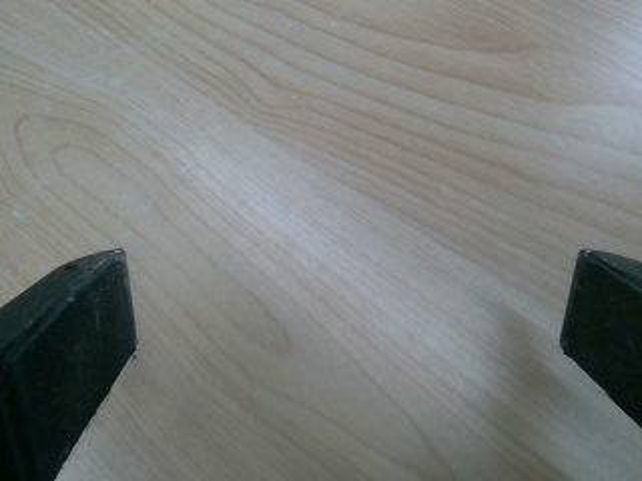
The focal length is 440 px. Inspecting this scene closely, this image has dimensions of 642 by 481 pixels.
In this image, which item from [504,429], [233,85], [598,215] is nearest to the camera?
[504,429]

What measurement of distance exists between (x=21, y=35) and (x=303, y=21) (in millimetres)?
113

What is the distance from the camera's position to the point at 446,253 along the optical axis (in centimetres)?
11.9

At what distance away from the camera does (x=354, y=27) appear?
0.159m

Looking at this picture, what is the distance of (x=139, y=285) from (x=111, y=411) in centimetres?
3.3

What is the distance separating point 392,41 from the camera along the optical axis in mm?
154

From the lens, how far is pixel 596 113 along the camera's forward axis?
13.6 cm

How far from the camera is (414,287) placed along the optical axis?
11.6 cm

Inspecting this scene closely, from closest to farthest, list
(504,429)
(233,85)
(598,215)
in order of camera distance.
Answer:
(504,429), (598,215), (233,85)

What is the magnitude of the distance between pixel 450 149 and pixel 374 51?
0.048 m

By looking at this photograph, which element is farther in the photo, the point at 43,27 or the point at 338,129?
the point at 43,27

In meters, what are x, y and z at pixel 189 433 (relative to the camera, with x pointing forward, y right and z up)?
(0.104, -0.032, -0.047)

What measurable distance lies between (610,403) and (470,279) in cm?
4.2

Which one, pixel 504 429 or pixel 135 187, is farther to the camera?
pixel 135 187

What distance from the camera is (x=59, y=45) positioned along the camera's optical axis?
16.5 centimetres

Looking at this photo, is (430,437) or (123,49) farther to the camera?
(123,49)

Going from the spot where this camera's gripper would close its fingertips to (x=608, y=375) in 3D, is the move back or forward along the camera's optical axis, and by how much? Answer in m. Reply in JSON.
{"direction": "back", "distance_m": 0.033}

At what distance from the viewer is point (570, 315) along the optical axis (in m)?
0.088

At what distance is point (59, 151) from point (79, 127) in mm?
11

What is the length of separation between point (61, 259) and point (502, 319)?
124 mm

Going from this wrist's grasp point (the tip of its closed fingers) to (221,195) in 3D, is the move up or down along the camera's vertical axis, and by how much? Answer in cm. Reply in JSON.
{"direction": "up", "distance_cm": 2.0}

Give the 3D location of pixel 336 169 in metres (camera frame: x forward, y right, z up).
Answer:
(0.133, 0.004, 0.022)

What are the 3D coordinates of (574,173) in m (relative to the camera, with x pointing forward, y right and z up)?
(0.127, 0.074, 0.020)

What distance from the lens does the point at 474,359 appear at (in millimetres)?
107

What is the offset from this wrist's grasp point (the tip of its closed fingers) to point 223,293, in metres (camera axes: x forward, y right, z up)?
(0.006, -0.033, -0.008)

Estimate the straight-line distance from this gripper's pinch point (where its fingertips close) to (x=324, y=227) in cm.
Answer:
1.7

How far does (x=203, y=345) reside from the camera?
113mm
